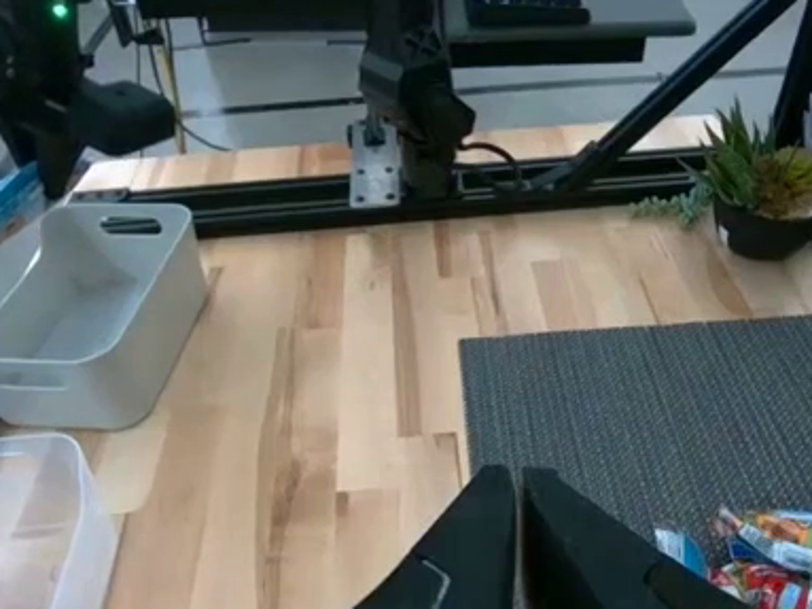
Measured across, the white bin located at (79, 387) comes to 0.220 m.
